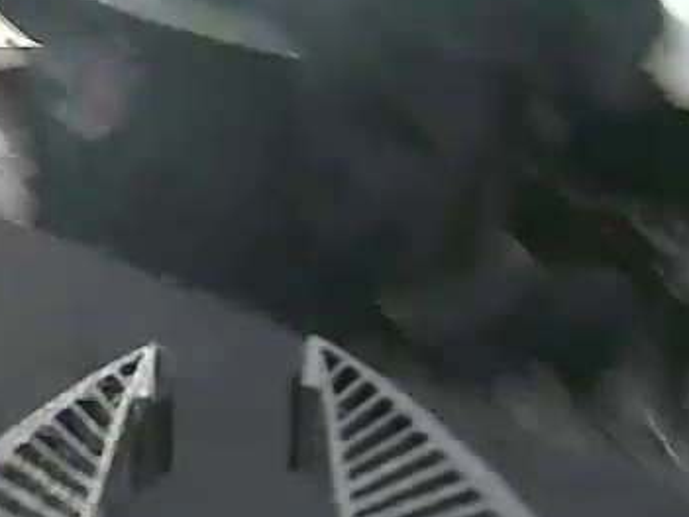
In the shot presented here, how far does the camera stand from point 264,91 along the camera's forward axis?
0.64 meters

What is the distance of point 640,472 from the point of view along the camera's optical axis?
1.585 ft

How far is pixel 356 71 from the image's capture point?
0.62 m

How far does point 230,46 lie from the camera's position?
63.1cm

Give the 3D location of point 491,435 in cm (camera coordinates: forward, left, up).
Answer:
(48.9, -7.7, -9.3)

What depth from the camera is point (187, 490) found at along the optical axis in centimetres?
42.4

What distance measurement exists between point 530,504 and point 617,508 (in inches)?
1.67

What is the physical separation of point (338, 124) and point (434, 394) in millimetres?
220

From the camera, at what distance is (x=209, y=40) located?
63.5cm

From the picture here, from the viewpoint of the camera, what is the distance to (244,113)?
2.131 ft

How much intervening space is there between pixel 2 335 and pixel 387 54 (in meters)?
0.31

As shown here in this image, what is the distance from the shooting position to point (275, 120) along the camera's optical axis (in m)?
0.65

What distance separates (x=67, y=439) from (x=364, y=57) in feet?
1.75

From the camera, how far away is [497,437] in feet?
1.60

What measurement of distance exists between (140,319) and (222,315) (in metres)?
0.05

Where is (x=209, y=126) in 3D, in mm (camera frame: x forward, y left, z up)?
(664, 102, 100)

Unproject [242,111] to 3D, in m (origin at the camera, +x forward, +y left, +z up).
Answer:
(0.649, 0.075, 0.109)
